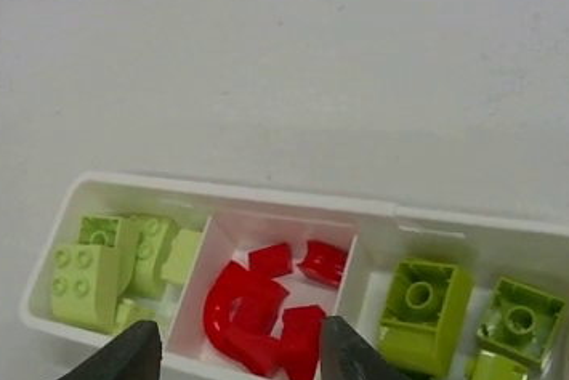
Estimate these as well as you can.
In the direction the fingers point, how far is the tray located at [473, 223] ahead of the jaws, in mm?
103 mm.
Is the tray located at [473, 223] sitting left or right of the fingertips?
Right.
